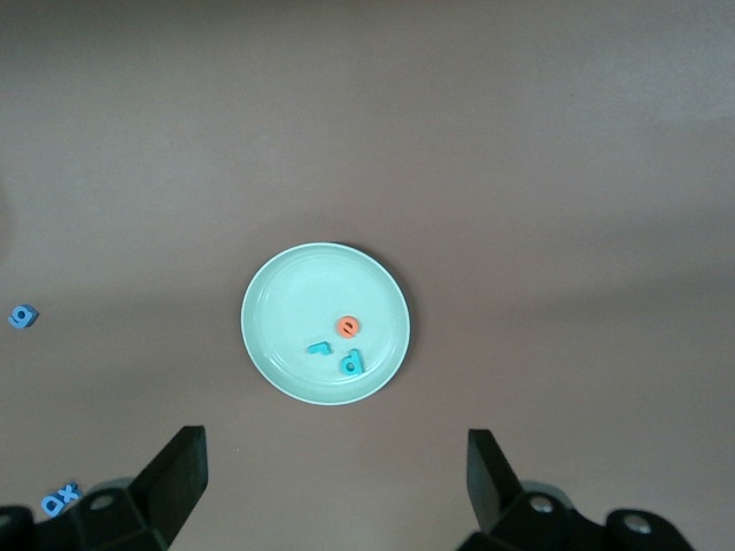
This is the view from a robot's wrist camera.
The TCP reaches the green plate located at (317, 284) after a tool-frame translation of 48 mm left, 9 mm up and 367 mm forward.
